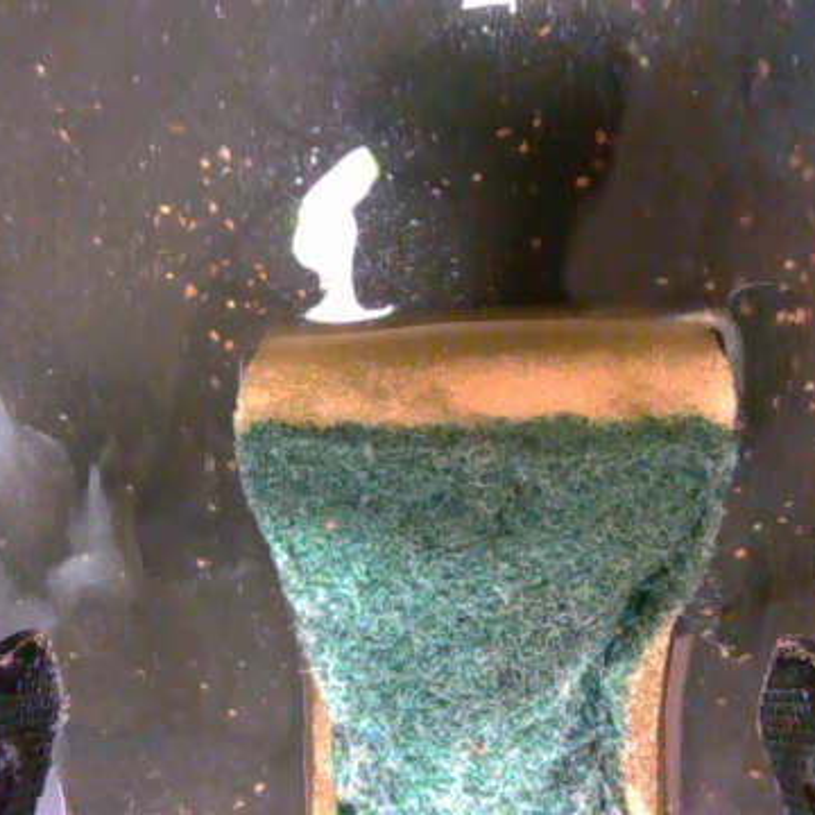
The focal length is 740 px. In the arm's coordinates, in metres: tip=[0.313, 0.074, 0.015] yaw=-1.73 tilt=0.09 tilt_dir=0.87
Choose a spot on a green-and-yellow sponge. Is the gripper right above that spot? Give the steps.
Green-and-yellow sponge: at (481, 521)
Spot straight below the gripper: (406, 674)
Error right in the picture ≈ 0.008 m
Error up in the picture ≈ 0.027 m
Picture right, in the arm's axes = (cos(yaw), sin(yaw)) = (cos(-1.73), sin(-1.73)) = (-0.159, -0.987)
Picture up, in the arm's axes = (-sin(yaw), cos(yaw)) = (0.987, -0.159)
Move = error right × picture right + error up × picture up = 0.008 × (-0.159, -0.987) + 0.027 × (0.987, -0.159) = (0.025, -0.012) m
Goal = tip + move = (0.313, 0.074) + (0.025, -0.012) = (0.338, 0.062) m
Distance to move = √(0.025² + (-0.012)²) = 0.028 m
Lined up (within 0.02 m)? 0.028 ≥ 0.02, so no
